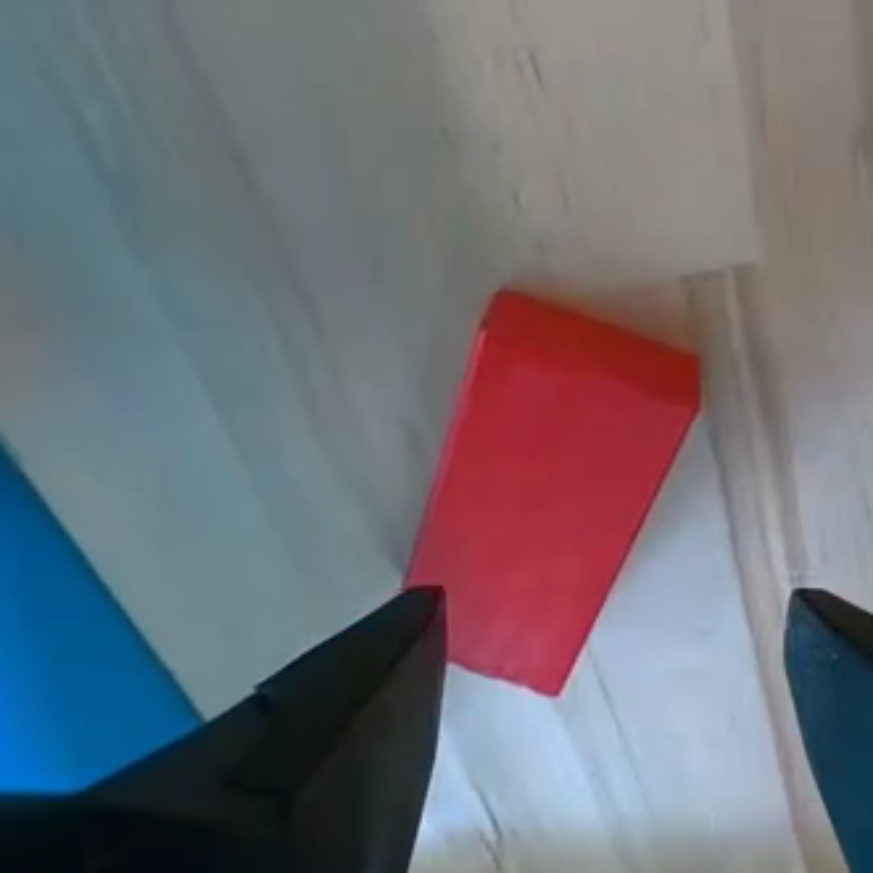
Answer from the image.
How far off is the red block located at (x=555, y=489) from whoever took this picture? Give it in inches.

4.7

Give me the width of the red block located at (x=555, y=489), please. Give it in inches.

1.2

